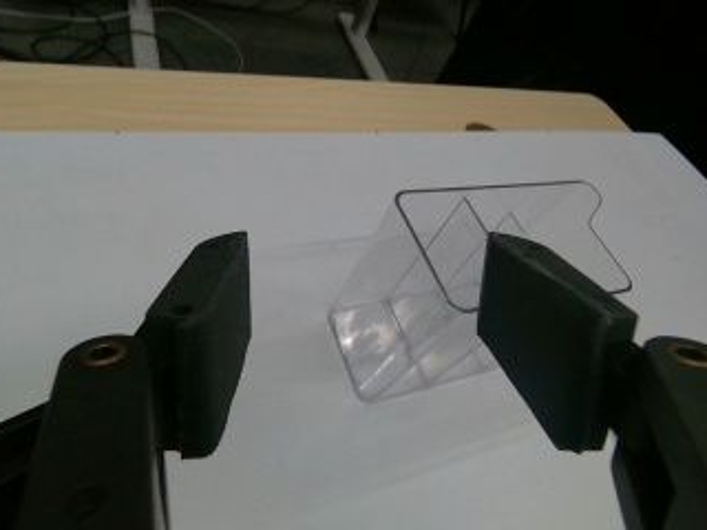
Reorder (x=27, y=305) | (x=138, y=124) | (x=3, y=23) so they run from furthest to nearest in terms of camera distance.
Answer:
1. (x=3, y=23)
2. (x=138, y=124)
3. (x=27, y=305)

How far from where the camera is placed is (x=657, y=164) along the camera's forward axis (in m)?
0.544

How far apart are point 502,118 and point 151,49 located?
98.2cm

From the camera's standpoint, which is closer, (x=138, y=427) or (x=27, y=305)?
(x=138, y=427)

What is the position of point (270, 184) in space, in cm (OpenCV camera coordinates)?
(-5.7, -5.5, 32.4)

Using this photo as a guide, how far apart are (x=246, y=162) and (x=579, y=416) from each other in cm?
28.9

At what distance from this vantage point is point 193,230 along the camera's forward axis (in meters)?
0.282

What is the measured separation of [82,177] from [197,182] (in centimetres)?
6.7

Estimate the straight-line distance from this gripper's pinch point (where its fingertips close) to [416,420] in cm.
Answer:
16.9

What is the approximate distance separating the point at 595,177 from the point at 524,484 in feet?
1.088

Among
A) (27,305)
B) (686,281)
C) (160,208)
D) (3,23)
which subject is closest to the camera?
(27,305)

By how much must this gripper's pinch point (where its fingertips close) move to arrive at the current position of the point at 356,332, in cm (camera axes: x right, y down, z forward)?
(-0.4, 3.1, 15.5)

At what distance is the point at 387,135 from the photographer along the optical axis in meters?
0.398

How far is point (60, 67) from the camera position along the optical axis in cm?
34.4

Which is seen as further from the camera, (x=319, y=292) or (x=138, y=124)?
(x=138, y=124)

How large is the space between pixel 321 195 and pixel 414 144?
11.3cm

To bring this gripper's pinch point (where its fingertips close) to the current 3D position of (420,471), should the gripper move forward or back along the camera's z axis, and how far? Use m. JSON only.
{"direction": "forward", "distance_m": 0.132}

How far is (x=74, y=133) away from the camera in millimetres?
293

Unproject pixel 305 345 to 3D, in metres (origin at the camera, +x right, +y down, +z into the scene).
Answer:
(-0.027, 0.045, 0.265)

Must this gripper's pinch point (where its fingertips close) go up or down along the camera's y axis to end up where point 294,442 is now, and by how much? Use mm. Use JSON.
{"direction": "down", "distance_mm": 80}

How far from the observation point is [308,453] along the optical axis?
9.12 inches

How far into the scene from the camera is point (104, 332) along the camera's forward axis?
23.1cm

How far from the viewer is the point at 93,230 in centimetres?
25.9

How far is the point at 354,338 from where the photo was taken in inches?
10.56

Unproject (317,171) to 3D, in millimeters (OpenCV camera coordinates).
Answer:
(-27, -68, 346)

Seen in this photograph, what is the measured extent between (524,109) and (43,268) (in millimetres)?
520

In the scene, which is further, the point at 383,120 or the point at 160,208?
the point at 383,120
